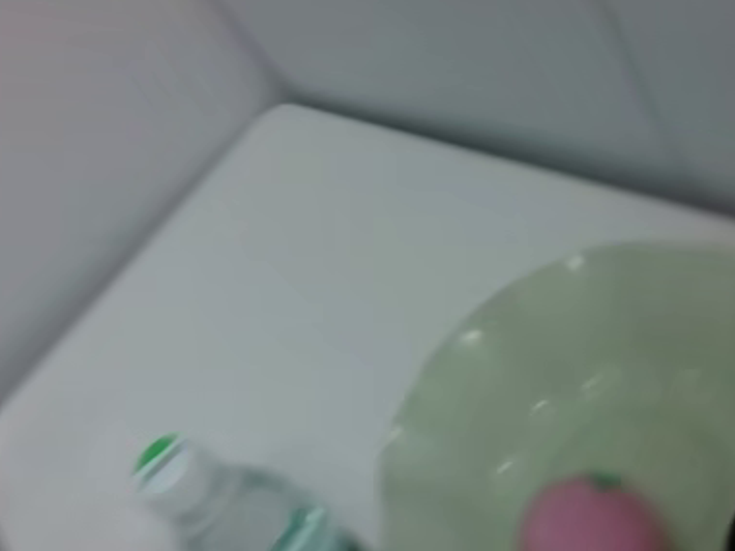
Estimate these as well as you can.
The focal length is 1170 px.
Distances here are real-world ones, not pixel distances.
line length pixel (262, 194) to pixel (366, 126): 95 millimetres
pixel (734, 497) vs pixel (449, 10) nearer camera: pixel (734, 497)
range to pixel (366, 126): 872 millimetres
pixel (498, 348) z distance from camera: 597 millimetres
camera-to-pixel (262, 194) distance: 892 millimetres
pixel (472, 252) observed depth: 723 millimetres
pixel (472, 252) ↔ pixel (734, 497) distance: 253 millimetres
